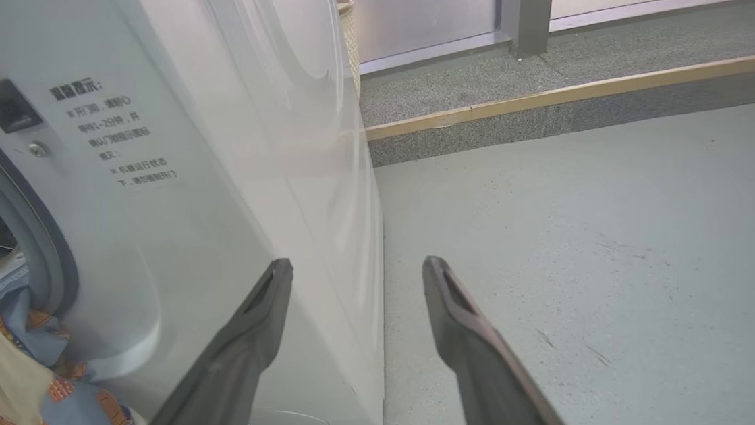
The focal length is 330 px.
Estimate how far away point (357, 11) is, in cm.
85.2
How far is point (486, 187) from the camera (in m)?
0.67
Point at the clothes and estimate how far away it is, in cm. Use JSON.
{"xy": [9, 356], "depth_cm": 23.2}
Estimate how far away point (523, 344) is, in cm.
44.5
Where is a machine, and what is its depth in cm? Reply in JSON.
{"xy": [197, 215], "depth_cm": 15.5}
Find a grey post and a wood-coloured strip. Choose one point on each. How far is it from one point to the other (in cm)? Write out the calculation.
Grey post: at (527, 11), depth ~ 74.9 cm
Wood-coloured strip: at (568, 92), depth ~ 68.1 cm
Difference in the image plane ~ 21.9 cm
Depth difference = 74.9 - 68.1 = 6.8 cm
Distance = sqrt(difference in the image plane**2 + depth difference**2) = sqrt(21.9**2 + 6.8**2) = 22.9 cm
